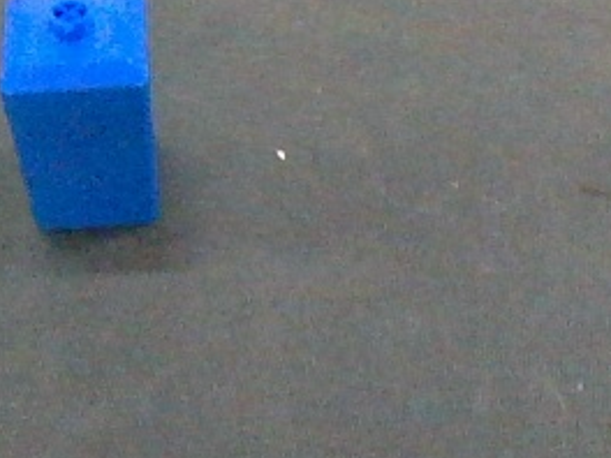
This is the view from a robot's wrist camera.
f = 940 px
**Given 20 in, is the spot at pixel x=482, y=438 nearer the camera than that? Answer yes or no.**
Yes.

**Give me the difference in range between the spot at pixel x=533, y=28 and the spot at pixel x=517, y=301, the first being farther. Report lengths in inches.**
4.4

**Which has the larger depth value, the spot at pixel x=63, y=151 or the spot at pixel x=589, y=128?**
spot at pixel x=589, y=128

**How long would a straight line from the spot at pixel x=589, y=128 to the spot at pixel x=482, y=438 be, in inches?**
6.2

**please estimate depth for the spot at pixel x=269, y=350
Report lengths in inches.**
12.2

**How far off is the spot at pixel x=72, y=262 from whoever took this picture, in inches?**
13.1

